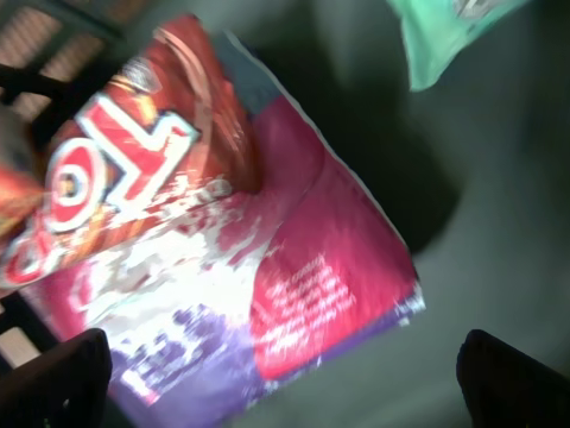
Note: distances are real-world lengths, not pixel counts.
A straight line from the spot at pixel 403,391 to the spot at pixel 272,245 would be 11 centimeters long.
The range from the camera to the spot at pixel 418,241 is 17 centimeters.
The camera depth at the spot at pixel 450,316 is 18 centimeters.
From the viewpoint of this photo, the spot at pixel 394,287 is 13 centimeters away.
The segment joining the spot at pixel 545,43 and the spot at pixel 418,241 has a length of 9 centimeters.
